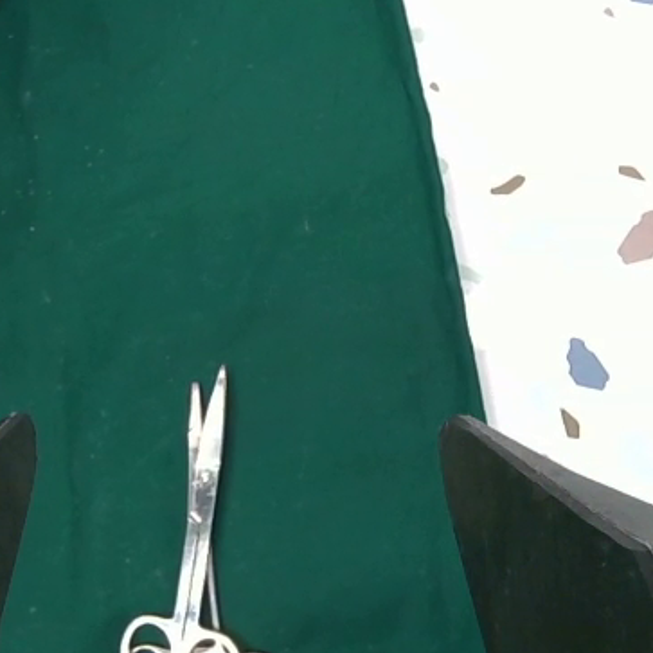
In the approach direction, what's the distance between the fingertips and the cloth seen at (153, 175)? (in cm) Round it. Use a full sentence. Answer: For the fingertips to be even with the cloth seen at (153, 175), the arm must advance 19 cm.
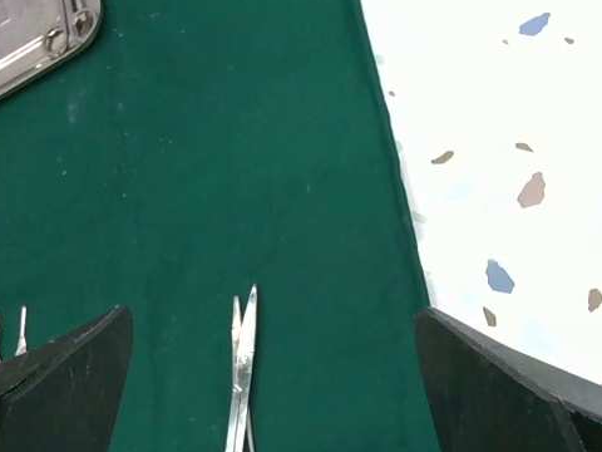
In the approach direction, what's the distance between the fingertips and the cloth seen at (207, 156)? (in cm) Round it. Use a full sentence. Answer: For the fingertips to be even with the cloth seen at (207, 156), the arm must advance 19 cm.
